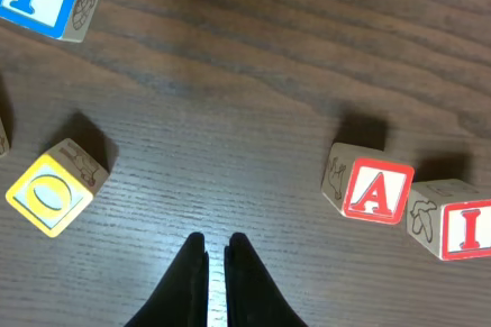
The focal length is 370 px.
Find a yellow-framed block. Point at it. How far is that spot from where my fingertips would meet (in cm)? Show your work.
Where the fingertips would meet: at (210, 254), depth: about 9.5 cm
Yellow-framed block: at (39, 210), depth: about 16.4 cm
Ahead = object depth - fingertip depth = 16.4 - 9.5 = 6.9 cm
Right of the fingertips: about -7.7 cm
Down from the fingertips: about 0.5 cm
Straight-line distance = sqrt(ahead^2 + right^2 + down^2) = sqrt(6.9^2 + (-7.7)^2 + 0.5^2) = 10.4 cm
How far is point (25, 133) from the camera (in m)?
0.19
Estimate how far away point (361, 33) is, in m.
0.18
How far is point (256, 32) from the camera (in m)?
0.18
